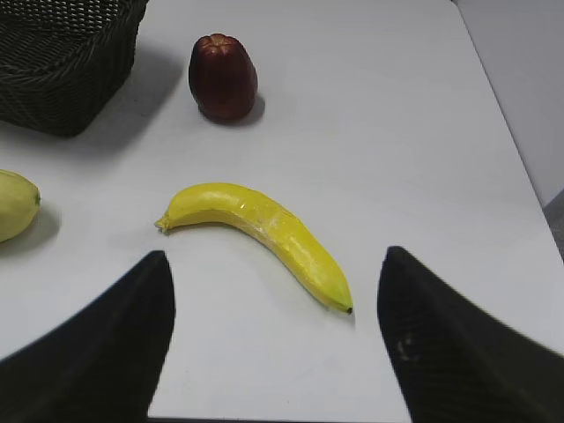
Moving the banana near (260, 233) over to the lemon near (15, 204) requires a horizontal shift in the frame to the left.
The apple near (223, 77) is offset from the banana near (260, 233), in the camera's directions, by 3.9 cm left, 14.6 cm up and 5.8 cm forward.
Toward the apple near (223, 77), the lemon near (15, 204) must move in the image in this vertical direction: up.
